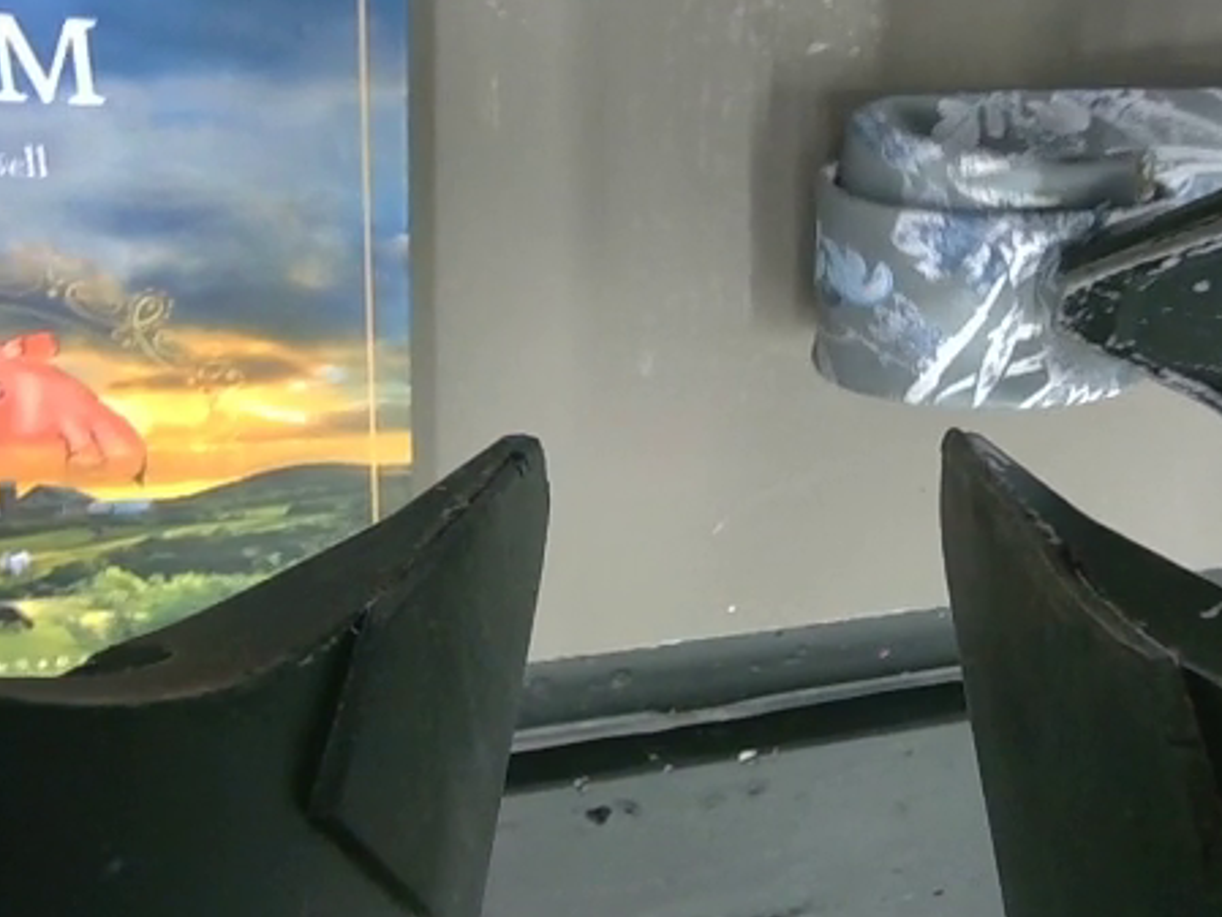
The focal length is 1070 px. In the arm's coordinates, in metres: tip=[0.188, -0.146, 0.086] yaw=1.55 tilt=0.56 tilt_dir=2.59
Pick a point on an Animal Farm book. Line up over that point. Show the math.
Animal Farm book: pixel (129, 238)
Going straight down, the gripper lands at: (631, 278)
Offset right in the picture ~ -0.087 m
Offset up in the picture ~ 0.021 m
Picture right, in the arm's axes = (cos(yaw), sin(yaw)) = (cos(1.55), sin(1.55)) = (0.021, 1.000)
Picture up, in the arm's axes = (-sin(yaw), cos(yaw)) = (-1.000, 0.021)
Move = offset right * picture right + offset up * picture up = -0.087 * (0.021, 1.000) + 0.021 * (-1.000, 0.021) = (-0.023, -0.087) m
New position = tip + move = (0.188, -0.146) + (-0.023, -0.087) = (0.165, -0.233) m
Distance to move = sqrt((-0.023)**2 + (-0.087)**2) = 0.090 m
Lined up before moving (within 0.02 m)? 0.090 >= 0.02, so no
